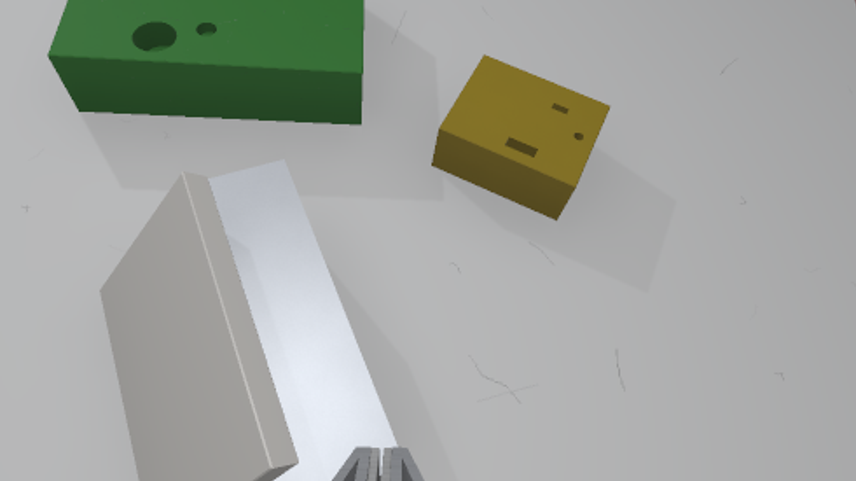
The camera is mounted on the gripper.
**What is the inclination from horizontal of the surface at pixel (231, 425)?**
51°

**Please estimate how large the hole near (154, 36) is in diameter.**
2.0 cm

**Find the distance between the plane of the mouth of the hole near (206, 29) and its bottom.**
0.6 cm

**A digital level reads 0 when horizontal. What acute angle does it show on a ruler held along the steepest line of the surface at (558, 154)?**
0°

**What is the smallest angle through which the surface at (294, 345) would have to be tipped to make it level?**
0°

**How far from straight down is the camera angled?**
32°

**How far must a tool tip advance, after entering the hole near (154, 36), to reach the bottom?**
1.4 cm

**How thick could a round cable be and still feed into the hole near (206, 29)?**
1.0 cm

